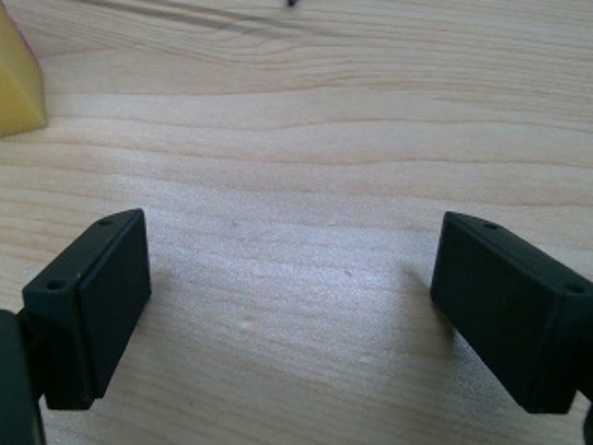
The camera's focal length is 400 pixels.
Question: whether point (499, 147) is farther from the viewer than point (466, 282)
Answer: Yes

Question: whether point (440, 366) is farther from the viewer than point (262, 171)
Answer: No

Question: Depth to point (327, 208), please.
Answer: 11.6 cm

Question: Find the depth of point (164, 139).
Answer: 12.3 cm

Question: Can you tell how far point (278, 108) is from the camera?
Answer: 13.2 cm

